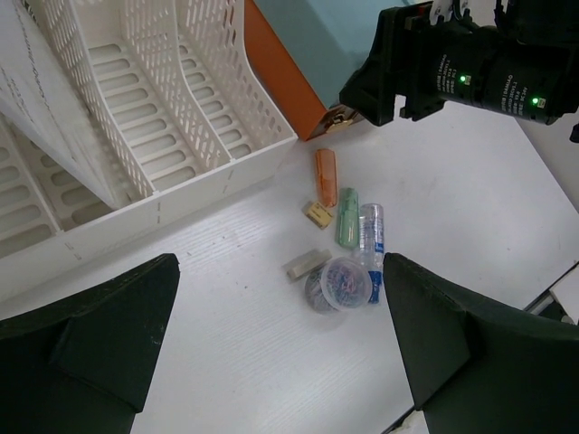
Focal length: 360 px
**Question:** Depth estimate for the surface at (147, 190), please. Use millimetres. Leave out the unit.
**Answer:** 332

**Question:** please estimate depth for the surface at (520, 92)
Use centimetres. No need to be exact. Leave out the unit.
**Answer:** 26

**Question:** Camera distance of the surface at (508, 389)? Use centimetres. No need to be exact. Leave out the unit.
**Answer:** 6

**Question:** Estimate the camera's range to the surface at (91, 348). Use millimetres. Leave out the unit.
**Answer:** 86

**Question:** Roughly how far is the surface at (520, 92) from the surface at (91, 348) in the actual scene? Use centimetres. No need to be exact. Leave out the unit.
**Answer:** 30

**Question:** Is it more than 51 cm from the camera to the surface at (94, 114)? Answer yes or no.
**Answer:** No.

